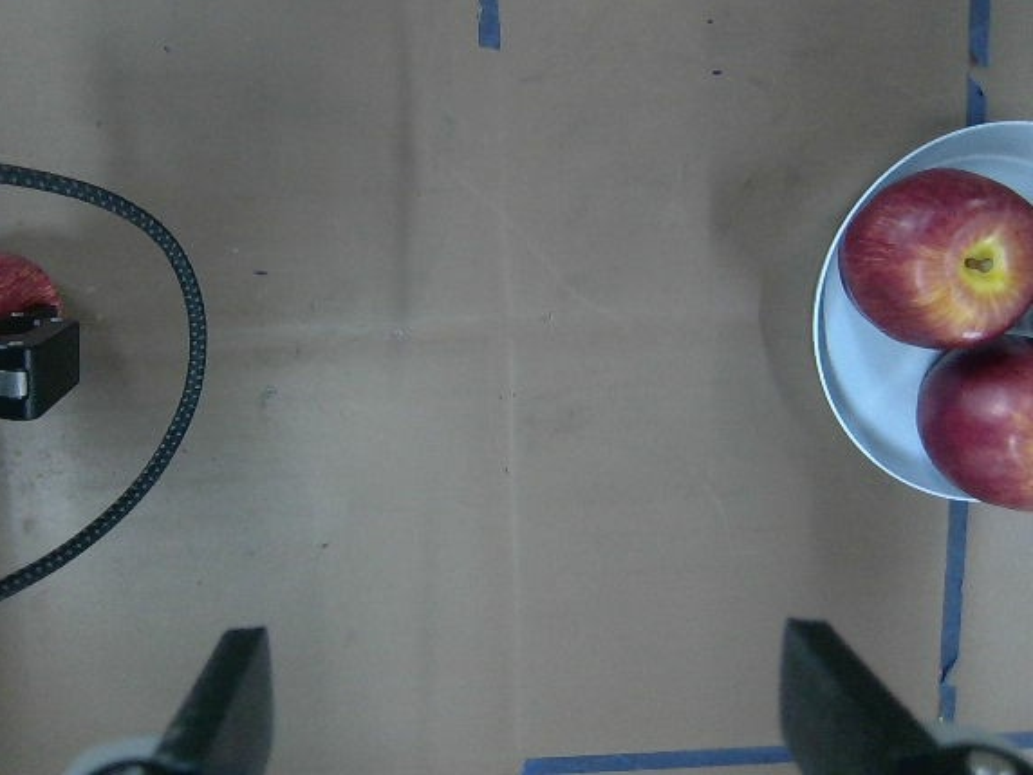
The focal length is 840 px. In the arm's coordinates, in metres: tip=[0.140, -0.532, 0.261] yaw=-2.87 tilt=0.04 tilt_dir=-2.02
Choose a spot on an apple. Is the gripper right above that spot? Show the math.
Apple: pixel (938, 250)
Where the gripper would land: (472, 422)
Gap right in the picture ~ 0.190 m
Gap up in the picture ~ 0.079 m
Picture right, in the arm's axes = (cos(yaw), sin(yaw)) = (cos(-2.87), sin(-2.87)) = (-0.963, -0.268)
Picture up, in the arm's axes = (-sin(yaw), cos(yaw)) = (0.268, -0.963)
Move = gap right * picture right + gap up * picture up = 0.190 * (-0.963, -0.268) + 0.079 * (0.268, -0.963) = (-0.162, -0.127) m
Goal = tip + move = (0.140, -0.532) + (-0.162, -0.127) = (-0.022, -0.659) m
Length of the move = sqrt((-0.162)**2 + (-0.127)**2) = 0.206 m
Lined up (within 0.02 m)? 0.206 >= 0.02, so no
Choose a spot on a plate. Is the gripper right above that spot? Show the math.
Plate: pixel (871, 373)
Where the gripper would land: (472, 422)
Gap right in the picture ~ 0.198 m
Gap up in the picture ~ 0.021 m
Picture right, in the arm's axes = (cos(yaw), sin(yaw)) = (cos(-2.87), sin(-2.87)) = (-0.963, -0.268)
Picture up, in the arm's axes = (-sin(yaw), cos(yaw)) = (0.268, -0.963)
Move = gap right * picture right + gap up * picture up = 0.198 * (-0.963, -0.268) + 0.021 * (0.268, -0.963) = (-0.185, -0.073) m
Goal = tip + move = (0.140, -0.532) + (-0.185, -0.073) = (-0.045, -0.605) m
Length of the move = sqrt((-0.185)**2 + (-0.073)**2) = 0.199 m
Lined up (within 0.02 m)? 0.199 >= 0.02, so no
